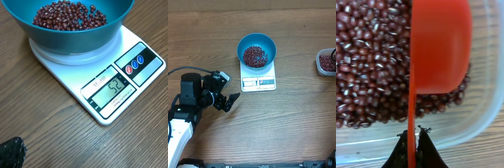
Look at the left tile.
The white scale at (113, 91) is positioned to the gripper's right.
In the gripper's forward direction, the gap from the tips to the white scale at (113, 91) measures 13.6 cm.
